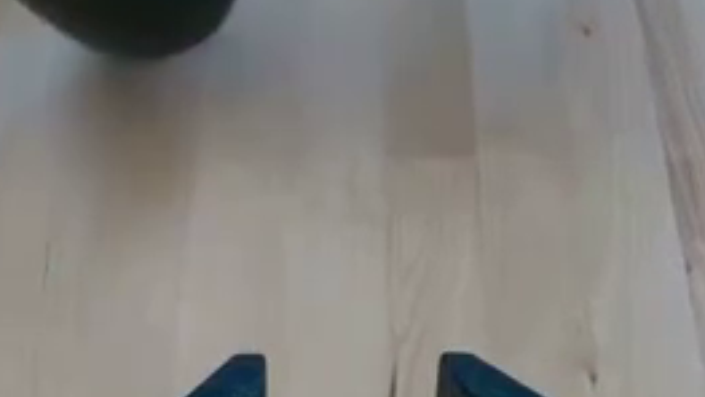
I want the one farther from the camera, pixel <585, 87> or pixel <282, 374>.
pixel <585, 87>
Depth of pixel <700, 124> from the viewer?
46.1 cm
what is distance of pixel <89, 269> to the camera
39.9 cm
